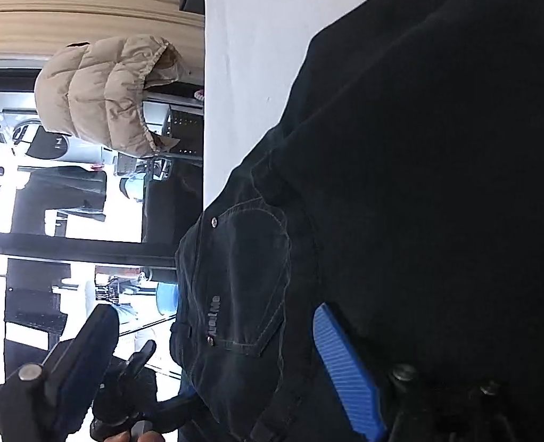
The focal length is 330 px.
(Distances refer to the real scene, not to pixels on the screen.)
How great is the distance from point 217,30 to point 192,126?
1.516 meters

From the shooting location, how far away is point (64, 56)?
1181mm

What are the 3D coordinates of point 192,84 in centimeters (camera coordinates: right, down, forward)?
(-41.6, -75.0, 165.0)

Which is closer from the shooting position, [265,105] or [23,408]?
[23,408]

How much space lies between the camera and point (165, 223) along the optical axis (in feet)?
5.497

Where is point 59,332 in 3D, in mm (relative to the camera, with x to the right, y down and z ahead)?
(-1678, 922, 2134)

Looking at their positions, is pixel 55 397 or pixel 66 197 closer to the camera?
pixel 55 397

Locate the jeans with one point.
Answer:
(427, 117)

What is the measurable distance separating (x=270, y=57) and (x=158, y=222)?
1465 millimetres

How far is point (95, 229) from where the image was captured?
9.270 ft

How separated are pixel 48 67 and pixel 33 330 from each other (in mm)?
2005

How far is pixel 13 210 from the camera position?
2.177m

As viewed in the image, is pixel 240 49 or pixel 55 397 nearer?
pixel 55 397

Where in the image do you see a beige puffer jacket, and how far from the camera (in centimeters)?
(107, 90), 123.7 centimeters

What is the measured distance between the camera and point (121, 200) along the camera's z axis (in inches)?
111.68

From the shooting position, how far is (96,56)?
1236 millimetres

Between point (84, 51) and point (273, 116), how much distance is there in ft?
4.638

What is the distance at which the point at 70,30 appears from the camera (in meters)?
1.372

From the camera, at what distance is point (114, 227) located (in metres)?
2.845
